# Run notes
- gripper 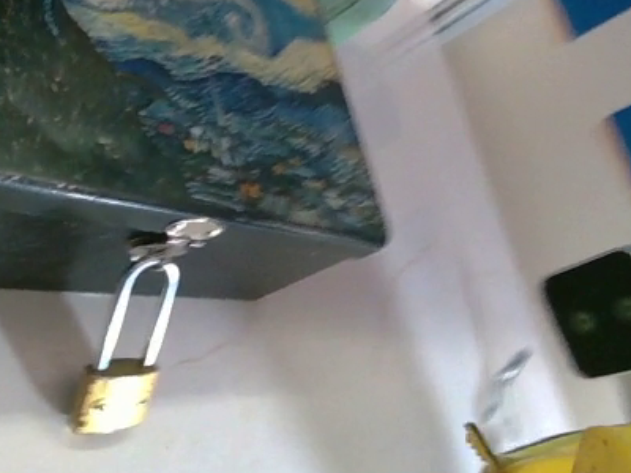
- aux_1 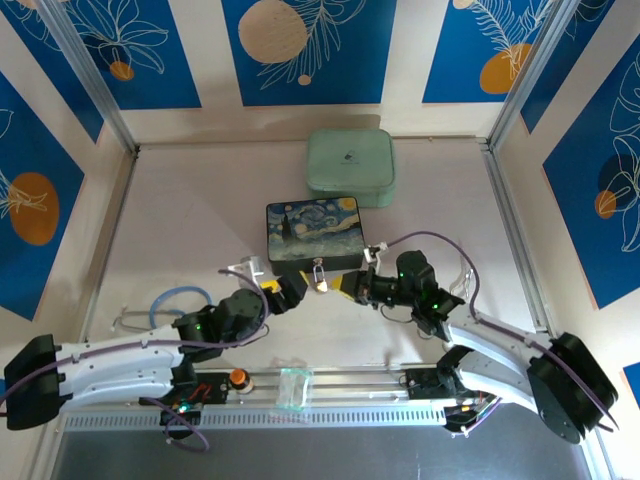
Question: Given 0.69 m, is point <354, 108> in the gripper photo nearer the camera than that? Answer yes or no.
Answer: Yes

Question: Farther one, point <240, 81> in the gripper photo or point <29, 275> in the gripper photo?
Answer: point <240, 81> in the gripper photo

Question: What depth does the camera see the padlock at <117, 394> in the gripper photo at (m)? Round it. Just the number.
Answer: 0.23

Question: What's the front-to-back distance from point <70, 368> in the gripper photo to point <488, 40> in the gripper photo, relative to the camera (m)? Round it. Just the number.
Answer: 0.62

